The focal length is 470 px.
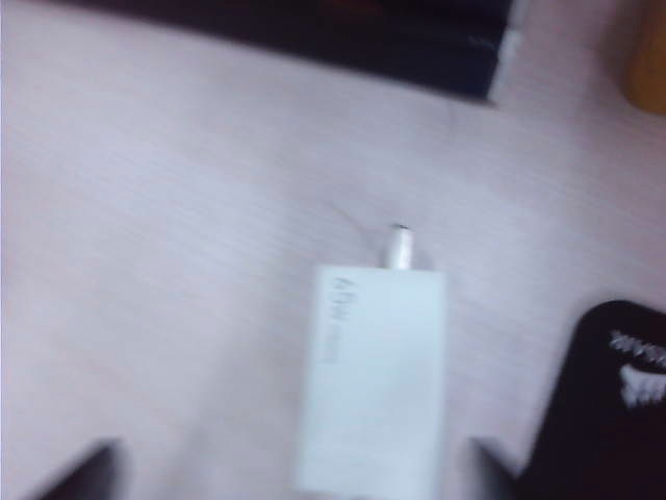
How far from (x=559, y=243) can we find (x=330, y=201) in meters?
0.089

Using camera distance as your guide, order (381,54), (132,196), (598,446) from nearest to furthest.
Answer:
(598,446) → (381,54) → (132,196)

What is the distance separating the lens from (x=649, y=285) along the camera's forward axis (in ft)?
0.554

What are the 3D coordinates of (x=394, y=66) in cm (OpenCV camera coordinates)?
(2.2, -7.3, 19.0)

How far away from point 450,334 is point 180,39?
0.181m

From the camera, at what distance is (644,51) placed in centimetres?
17.1

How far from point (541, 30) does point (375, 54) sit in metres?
0.069

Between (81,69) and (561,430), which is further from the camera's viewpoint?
(81,69)

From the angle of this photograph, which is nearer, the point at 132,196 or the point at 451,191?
the point at 451,191

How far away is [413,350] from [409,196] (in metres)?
0.068

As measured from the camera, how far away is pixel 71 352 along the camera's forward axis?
20.1cm

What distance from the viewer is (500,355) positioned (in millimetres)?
173

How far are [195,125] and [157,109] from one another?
0.021 m

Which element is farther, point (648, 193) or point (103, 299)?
point (103, 299)

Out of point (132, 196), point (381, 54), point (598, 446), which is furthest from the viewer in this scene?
point (132, 196)

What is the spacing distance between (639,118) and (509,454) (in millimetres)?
134

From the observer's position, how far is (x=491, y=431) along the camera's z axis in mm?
168

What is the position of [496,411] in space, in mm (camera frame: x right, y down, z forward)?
(56, 58, 169)

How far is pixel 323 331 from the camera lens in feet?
0.505

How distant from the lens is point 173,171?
210 mm

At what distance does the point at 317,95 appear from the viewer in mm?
206

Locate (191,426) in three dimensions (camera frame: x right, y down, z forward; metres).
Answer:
(-0.058, 0.070, 0.186)

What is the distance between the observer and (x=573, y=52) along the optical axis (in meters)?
0.190
